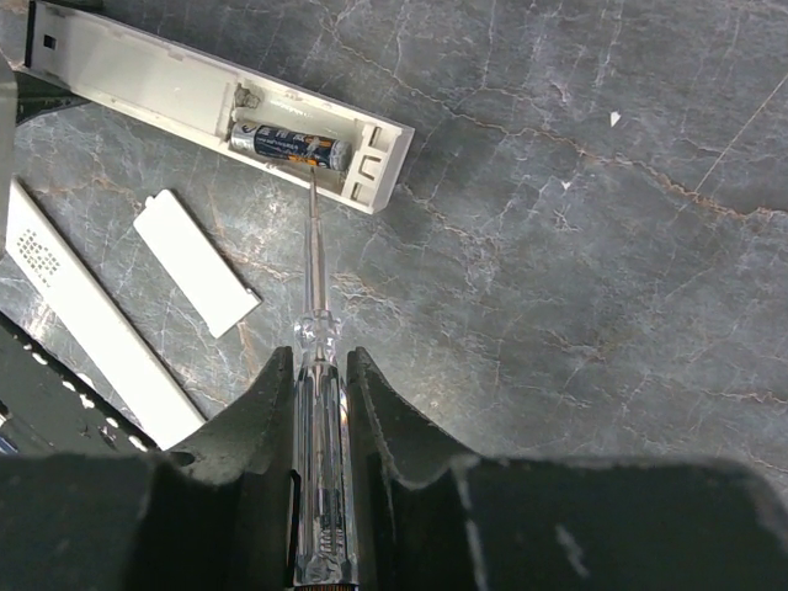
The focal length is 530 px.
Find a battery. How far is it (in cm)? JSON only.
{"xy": [275, 142], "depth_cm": 17.7}
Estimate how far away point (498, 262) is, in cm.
18.7
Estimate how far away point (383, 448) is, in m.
0.08
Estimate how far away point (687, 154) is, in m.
0.16
